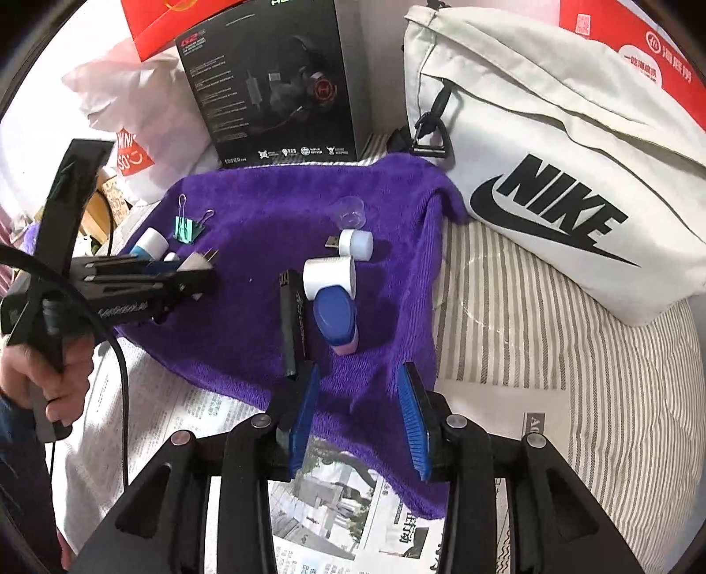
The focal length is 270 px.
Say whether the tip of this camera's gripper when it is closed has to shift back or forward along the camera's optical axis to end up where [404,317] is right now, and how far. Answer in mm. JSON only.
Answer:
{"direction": "forward", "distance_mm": 23}

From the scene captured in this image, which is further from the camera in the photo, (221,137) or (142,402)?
(221,137)

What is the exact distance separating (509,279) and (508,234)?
3.9 cm

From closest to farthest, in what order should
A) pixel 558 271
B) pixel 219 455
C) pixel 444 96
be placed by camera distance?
pixel 219 455 → pixel 444 96 → pixel 558 271

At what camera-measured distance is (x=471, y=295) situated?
0.187 meters

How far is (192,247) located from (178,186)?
0.120 metres

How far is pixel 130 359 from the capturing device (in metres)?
0.188

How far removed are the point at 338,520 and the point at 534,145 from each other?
259mm

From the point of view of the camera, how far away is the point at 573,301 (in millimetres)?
172

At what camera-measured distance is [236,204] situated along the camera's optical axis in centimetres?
27.1

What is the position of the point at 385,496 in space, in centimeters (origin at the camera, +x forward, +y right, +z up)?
(12.3, 1.5, -11.0)

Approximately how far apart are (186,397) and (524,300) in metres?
0.267

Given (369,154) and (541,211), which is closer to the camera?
(541,211)

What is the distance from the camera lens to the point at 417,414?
0.270 feet

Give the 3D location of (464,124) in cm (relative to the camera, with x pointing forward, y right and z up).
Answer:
(15.2, 7.5, 12.4)

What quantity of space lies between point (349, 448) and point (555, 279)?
20.3cm

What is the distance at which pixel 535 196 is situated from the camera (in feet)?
0.487

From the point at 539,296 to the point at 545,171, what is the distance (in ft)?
0.314

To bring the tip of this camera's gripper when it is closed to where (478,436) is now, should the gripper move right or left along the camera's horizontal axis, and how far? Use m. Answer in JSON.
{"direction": "right", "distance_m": 0.034}

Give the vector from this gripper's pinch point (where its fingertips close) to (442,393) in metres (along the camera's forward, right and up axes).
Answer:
(0.021, 0.049, -0.019)

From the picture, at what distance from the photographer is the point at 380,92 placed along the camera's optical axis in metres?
0.285

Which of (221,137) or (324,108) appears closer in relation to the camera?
(324,108)

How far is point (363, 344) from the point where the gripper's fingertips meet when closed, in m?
0.042

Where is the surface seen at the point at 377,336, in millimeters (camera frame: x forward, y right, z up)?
(172, 12, -23)

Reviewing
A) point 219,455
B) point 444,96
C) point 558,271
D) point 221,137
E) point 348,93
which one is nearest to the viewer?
point 219,455

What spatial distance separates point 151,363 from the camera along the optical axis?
7.24 inches

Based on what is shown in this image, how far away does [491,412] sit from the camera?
0.137 meters
